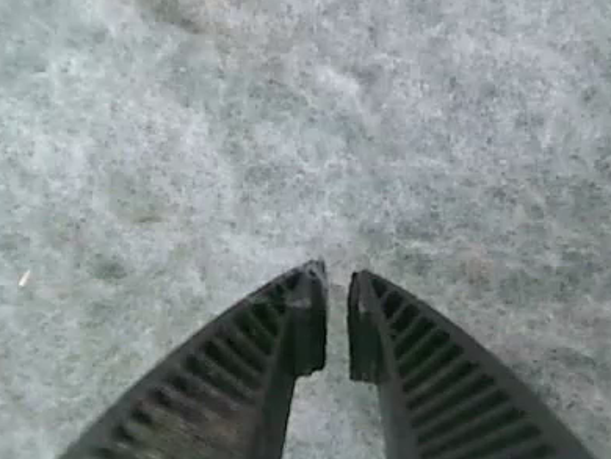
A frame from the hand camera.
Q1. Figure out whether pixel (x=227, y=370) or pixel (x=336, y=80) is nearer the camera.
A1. Pixel (x=227, y=370)

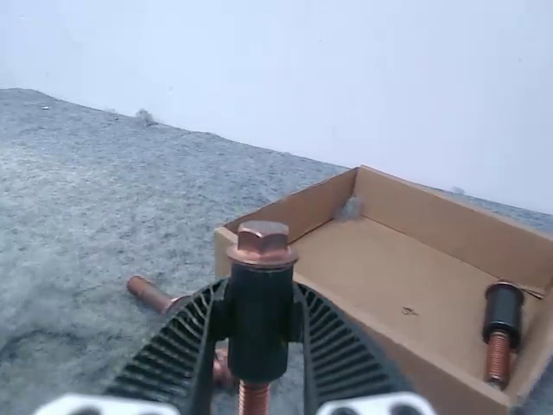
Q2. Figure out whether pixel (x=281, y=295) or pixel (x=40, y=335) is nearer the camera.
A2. Pixel (x=281, y=295)

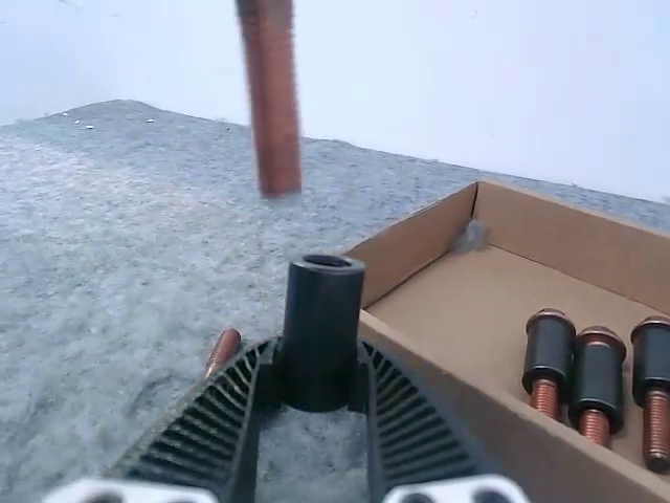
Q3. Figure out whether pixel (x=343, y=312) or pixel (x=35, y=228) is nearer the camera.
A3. Pixel (x=343, y=312)

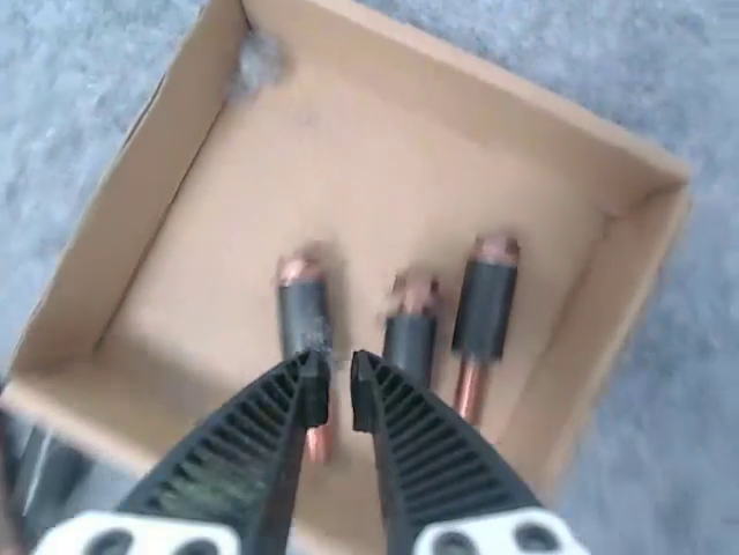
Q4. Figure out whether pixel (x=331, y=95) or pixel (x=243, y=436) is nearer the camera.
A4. Pixel (x=243, y=436)

